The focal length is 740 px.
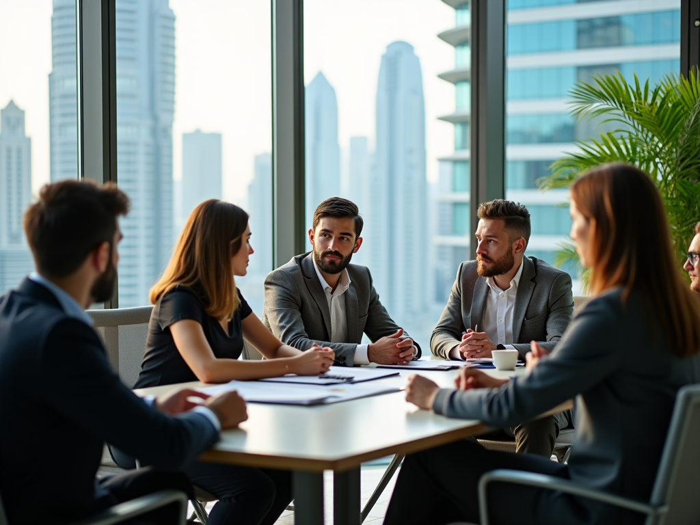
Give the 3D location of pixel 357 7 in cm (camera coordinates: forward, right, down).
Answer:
(466, 5, -160)

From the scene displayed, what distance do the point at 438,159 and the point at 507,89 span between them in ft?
2.13

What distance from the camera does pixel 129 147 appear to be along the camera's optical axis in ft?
13.3

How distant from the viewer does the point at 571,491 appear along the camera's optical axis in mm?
1606

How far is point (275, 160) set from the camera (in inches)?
182

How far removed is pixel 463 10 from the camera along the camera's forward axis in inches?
188

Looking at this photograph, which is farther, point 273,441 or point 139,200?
point 139,200

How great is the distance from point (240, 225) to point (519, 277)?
144 cm

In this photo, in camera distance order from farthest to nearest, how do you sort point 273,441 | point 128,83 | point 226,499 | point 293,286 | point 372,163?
point 372,163 > point 128,83 > point 293,286 > point 226,499 > point 273,441

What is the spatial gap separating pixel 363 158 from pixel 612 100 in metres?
1.54

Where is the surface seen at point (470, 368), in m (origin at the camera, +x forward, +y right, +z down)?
(2.04, 0.33, 0.29)

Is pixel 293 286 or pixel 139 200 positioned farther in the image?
pixel 139 200

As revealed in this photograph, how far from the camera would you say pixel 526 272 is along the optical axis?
342cm

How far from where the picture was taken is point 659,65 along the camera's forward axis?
477 centimetres

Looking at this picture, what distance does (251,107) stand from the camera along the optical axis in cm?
457

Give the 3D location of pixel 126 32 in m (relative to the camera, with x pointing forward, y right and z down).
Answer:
(4.02, -1.21, -1.25)

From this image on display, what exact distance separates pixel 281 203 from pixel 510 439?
2.23 metres

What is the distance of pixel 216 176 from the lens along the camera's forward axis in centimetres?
446

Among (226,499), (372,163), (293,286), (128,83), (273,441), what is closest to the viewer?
(273,441)

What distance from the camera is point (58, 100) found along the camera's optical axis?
3.85m

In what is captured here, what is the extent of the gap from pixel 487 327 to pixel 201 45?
7.71 ft

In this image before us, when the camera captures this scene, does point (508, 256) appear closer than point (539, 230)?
Yes

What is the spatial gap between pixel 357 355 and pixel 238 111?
2.19 m
